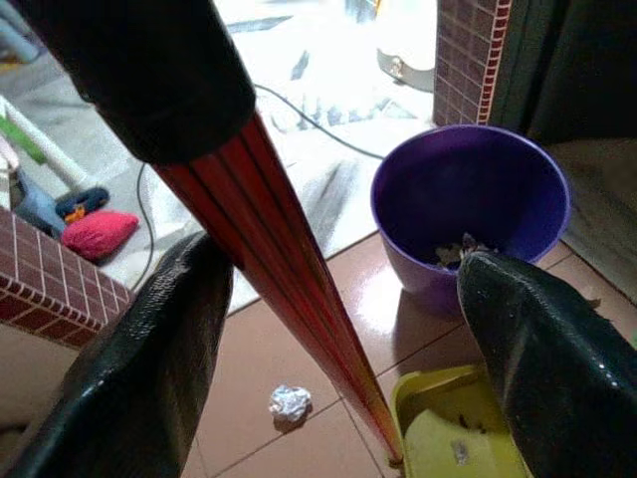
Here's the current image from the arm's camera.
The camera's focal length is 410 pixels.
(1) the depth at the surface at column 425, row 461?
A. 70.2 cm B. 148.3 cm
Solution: A.
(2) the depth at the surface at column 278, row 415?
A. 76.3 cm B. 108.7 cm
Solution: A.
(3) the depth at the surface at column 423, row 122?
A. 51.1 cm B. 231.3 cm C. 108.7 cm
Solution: C.
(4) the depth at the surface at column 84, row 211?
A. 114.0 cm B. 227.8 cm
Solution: A.
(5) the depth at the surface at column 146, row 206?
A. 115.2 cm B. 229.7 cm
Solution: A.
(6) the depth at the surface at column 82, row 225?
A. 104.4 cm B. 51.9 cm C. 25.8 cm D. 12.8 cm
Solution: A.
